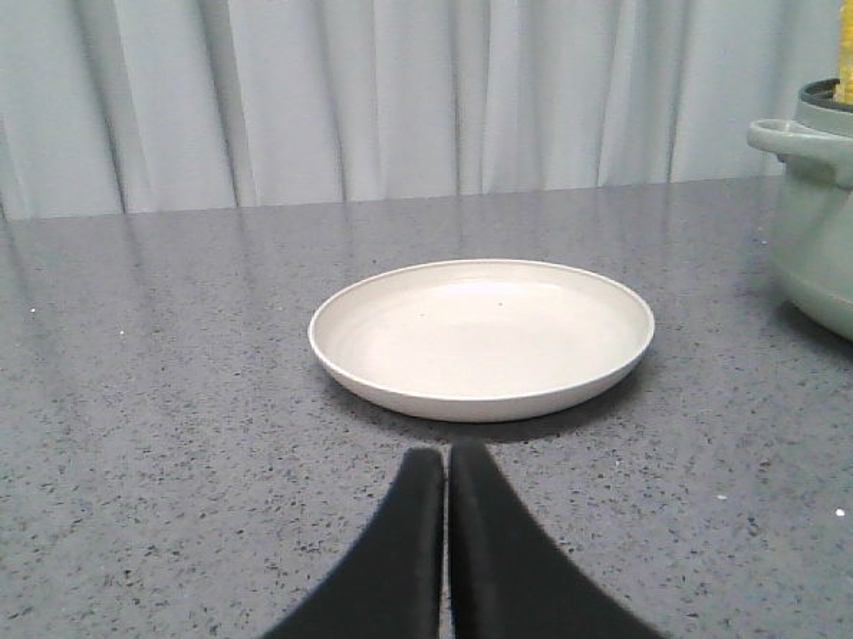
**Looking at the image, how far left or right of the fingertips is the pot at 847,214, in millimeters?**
215 right

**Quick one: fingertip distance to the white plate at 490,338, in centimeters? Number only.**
31.9

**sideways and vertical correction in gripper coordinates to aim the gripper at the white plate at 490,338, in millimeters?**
35 right; 102 down

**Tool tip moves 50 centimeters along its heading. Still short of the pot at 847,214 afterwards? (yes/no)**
no

